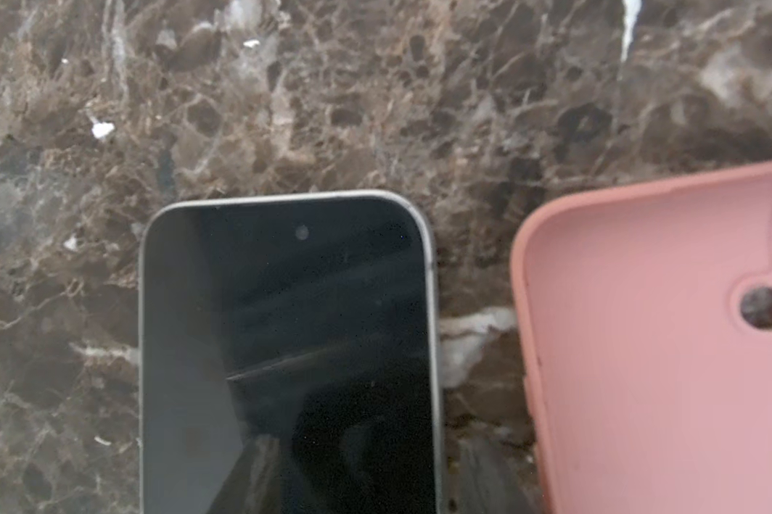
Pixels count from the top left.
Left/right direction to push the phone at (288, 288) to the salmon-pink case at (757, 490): right.
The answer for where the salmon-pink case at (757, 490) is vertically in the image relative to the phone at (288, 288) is down.
